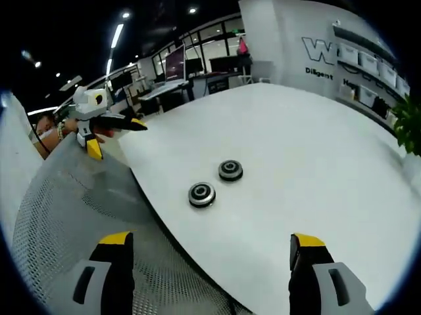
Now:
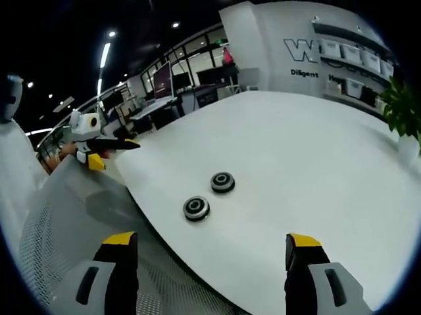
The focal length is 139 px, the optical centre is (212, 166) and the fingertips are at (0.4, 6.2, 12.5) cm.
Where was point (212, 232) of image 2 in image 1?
[217, 222]
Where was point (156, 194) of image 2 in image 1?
[161, 177]
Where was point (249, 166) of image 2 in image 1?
[258, 157]
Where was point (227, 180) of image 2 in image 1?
[236, 168]
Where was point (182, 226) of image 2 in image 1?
[186, 212]
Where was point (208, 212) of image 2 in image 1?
[213, 200]
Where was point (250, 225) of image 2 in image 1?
[255, 217]
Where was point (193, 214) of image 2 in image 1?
[198, 200]
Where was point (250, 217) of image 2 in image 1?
[257, 209]
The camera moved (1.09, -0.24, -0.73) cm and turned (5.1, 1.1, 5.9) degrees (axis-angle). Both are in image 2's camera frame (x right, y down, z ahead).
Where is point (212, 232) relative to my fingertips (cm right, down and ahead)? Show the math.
In image 1: (217, 222)
Lens distortion: small
With the camera's turn undone = (217, 222) rotated by (-5.1, -1.1, -5.9) degrees = (221, 236)
Disparity in x = 221 − 212 = 9 px, too small to triangulate
Depth by eye ≈ 18.8 cm
Right of the camera ≈ 0.1 cm
Down from the camera ≈ 9.8 cm
From the fingertips = (right, down, depth) − fingertips = (0.1, 9.8, 18.8) − (0.4, 6.2, 12.5) = (-0.3, 3.6, 6.3) cm
Between the fingers? no
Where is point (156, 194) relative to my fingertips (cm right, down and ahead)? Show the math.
In image 1: (161, 177)
Lens distortion: small
With the camera's turn undone = (161, 177) rotated by (-5.1, -1.1, -5.9) degrees = (159, 195)
Disparity in x = 159 − 156 = 3 px, too small to triangulate
Depth by eye ≈ 27.8 cm
Right of the camera ≈ -11.9 cm
Down from the camera ≈ 6.1 cm
From the fingertips = (right, down, depth) − fingertips = (-11.9, 6.1, 27.8) − (0.4, 6.2, 12.5) = (-12.3, -0.1, 15.3) cm
Between the fingers? no
